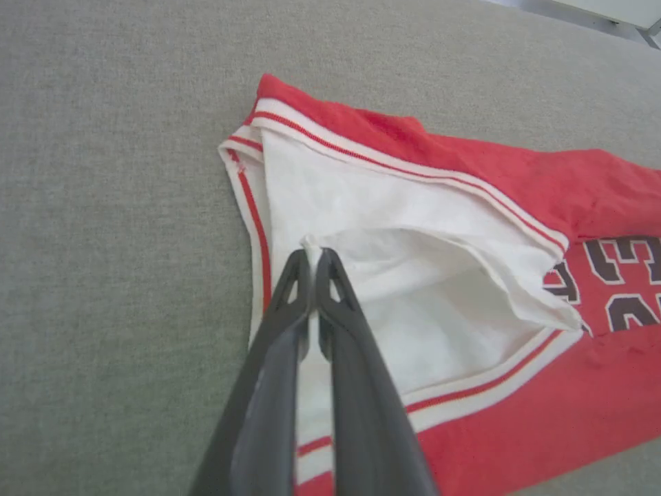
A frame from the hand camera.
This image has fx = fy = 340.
distance from the garment at (550, 412) to the spot at (167, 248): 0.197 metres
the garment at (550, 412) depth: 0.170 metres
relative depth the spot at (545, 90) wrt the spot at (310, 21): 0.054 metres
larger camera distance the spot at (123, 355) or the spot at (567, 68): the spot at (567, 68)
nearest to cam (the spot at (639, 25)|the spot at (167, 248)): the spot at (167, 248)
